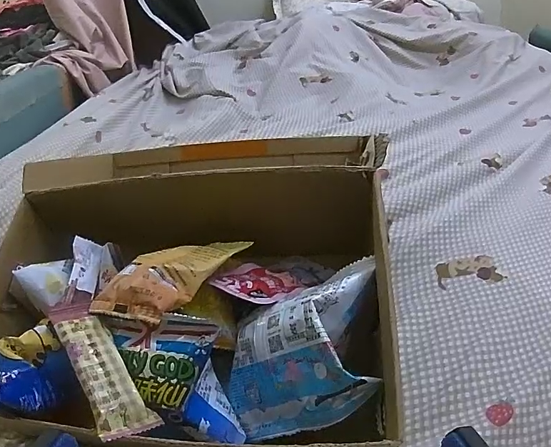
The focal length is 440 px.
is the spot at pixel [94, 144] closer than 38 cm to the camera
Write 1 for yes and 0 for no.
0
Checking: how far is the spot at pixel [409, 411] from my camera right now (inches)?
About 11.3 in.
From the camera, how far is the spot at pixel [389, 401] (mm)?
About 210 mm.
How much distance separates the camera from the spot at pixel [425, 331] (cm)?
About 35.0 cm.
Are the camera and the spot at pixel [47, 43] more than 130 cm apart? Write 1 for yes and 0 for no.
0
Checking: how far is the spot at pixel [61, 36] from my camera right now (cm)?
About 91.8 cm.
